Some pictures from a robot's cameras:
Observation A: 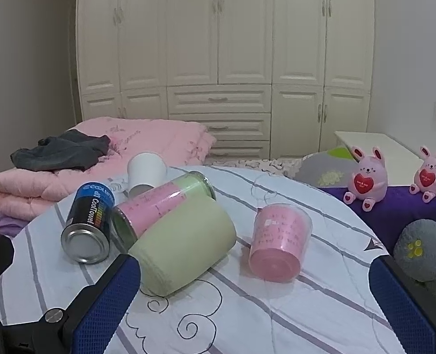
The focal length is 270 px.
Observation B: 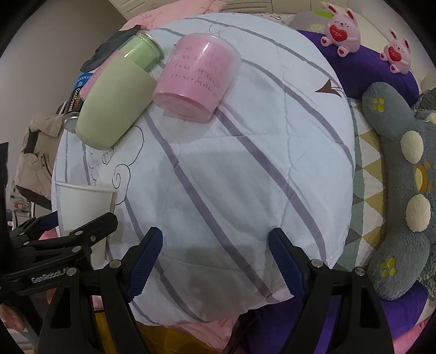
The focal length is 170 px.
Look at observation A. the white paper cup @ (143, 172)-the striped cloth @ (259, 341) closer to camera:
striped cloth
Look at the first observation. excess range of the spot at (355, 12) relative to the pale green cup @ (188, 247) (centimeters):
132.4
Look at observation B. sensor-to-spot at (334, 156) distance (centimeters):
11.0
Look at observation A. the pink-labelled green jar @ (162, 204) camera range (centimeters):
32.8
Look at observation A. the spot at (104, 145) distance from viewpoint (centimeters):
116.5
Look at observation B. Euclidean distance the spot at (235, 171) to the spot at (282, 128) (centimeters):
5.3
